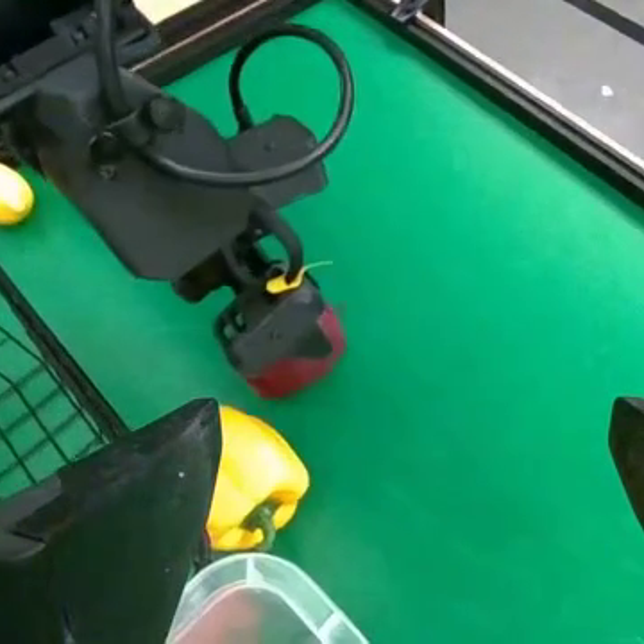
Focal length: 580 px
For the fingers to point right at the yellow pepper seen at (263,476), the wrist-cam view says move down.
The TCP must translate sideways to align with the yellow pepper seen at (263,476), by 7.3 cm left.
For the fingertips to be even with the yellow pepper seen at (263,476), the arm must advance 18.7 cm.
